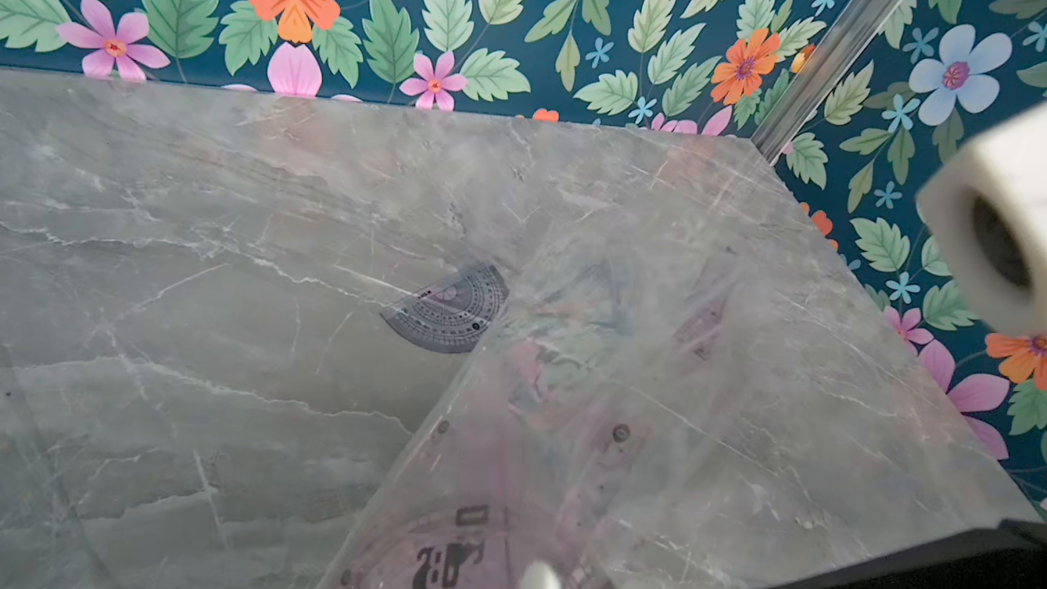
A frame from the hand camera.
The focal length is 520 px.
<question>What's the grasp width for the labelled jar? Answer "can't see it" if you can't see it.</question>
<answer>can't see it</answer>
